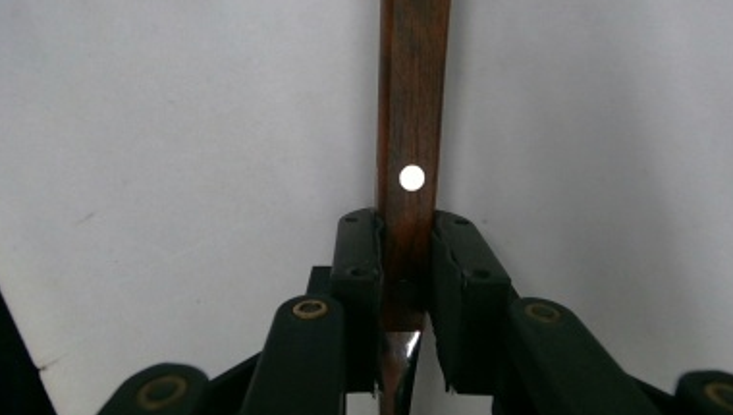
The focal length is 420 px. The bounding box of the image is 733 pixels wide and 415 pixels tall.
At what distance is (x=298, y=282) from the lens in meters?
0.11

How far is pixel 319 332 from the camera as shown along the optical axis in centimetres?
6.2

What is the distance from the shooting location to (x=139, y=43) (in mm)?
109

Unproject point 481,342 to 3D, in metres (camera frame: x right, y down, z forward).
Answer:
(0.019, 0.023, 0.070)

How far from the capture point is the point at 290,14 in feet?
0.35

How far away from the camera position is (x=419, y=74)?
0.08m

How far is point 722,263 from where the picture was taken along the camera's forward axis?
0.367 feet

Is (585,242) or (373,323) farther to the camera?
(585,242)

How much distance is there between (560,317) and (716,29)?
9.6cm

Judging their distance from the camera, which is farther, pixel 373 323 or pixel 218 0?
pixel 218 0

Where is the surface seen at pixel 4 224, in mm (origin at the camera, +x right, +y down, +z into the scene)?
(-98, 5, 111)

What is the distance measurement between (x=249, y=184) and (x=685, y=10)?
12.0 centimetres

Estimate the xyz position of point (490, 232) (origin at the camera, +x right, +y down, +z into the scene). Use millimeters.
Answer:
(33, 7, 112)

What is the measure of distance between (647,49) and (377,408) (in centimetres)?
11.2

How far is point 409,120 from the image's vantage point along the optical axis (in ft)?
0.27

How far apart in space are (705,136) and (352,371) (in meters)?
0.11

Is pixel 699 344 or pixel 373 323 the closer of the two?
pixel 373 323

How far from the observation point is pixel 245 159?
111 mm

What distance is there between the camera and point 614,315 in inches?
4.45

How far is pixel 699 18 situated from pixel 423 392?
0.12 meters
